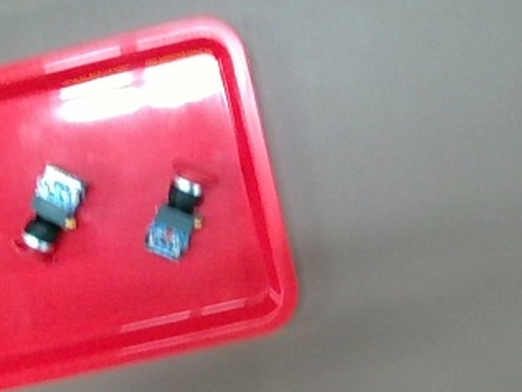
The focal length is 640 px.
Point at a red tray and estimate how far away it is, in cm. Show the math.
Position in the image: (131, 109)
Opposite edges: (37, 56), (114, 364)
Span in pixels = √((114 − 37)² + (364 − 56)²) = 317 px
Physical span ≈ 26.3 cm
Depth = focal length × physical span / span in pixels = 640 × 26.3 / 317 = 53.1 cm
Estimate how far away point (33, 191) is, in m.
0.56
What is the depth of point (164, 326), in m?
0.57
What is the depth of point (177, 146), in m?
0.55
